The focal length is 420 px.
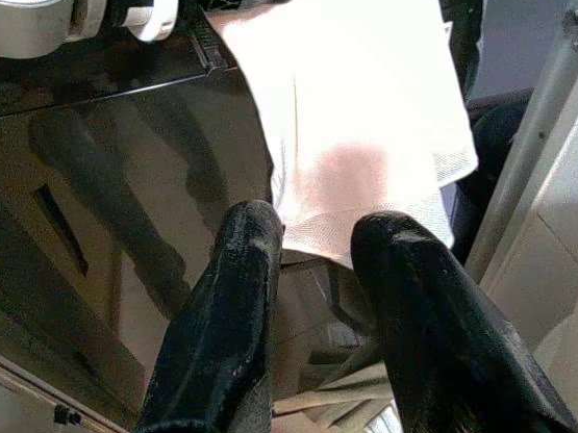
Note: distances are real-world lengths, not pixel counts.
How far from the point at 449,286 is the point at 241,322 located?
3.3 centimetres

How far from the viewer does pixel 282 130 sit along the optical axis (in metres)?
0.35

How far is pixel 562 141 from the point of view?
0.38 meters

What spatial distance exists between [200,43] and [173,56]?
2.3cm

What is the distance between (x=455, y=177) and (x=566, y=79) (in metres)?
0.13

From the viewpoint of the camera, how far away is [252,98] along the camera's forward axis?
353mm

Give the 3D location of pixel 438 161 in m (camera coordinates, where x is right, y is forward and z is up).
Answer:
(0.147, 0.410, 0.054)

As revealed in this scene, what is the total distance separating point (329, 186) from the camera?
39.4 centimetres

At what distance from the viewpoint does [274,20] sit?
306 mm

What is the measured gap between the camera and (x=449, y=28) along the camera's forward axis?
1.205 ft

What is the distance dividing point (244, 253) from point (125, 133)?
32.0 cm

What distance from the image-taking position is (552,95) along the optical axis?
37.9 centimetres

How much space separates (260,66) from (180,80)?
6.6 centimetres

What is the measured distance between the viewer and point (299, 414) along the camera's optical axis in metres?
0.86

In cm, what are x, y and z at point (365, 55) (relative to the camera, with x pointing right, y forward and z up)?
(6.1, 33.3, 13.0)

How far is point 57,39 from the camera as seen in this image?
0.20 m

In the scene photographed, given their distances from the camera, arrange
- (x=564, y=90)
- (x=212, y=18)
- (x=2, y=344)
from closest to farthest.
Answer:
(x=212, y=18), (x=564, y=90), (x=2, y=344)

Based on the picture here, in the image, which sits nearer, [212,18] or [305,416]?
[212,18]

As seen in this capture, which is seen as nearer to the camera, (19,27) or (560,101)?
(19,27)

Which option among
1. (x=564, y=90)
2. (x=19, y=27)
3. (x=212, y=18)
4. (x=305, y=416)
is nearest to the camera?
(x=19, y=27)

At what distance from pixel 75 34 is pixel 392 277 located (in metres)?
0.22

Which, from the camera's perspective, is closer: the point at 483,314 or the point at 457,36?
the point at 483,314

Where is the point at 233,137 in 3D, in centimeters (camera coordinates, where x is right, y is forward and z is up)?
(-5.1, 38.4, 7.3)
